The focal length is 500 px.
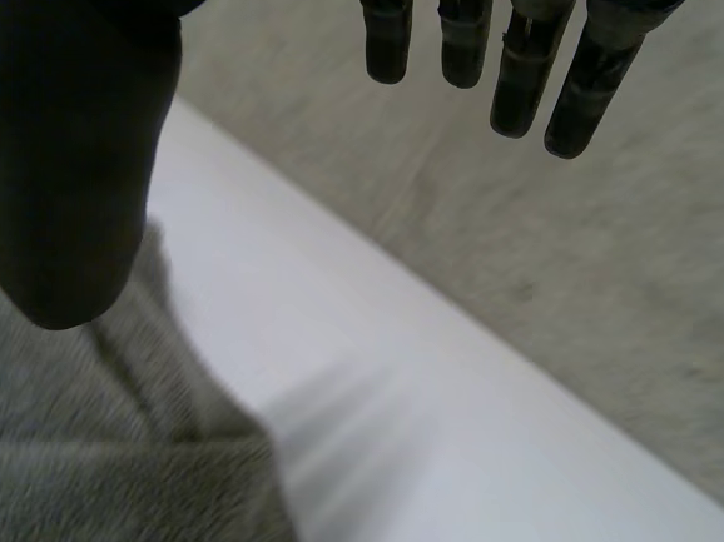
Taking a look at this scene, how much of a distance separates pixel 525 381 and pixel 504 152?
28.1 cm

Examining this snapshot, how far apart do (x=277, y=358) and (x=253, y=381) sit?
0.038 metres

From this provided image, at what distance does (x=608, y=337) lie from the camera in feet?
1.925

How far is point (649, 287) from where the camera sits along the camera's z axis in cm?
55.8

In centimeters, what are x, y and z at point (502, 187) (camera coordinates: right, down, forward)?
(17.7, -10.6, 61.5)

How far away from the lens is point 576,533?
1.371 ft

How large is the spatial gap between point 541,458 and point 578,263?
0.236m

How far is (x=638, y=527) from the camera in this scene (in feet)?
1.476

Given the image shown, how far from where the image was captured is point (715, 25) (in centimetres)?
48.8

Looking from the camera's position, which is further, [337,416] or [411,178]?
[411,178]

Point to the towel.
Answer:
[98, 451]

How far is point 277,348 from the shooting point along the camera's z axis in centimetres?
46.7

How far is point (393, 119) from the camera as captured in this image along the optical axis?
666 millimetres

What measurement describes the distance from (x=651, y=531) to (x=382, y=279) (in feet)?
1.252

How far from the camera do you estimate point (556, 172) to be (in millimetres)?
583

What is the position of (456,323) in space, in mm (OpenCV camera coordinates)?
(121, 67, 631)
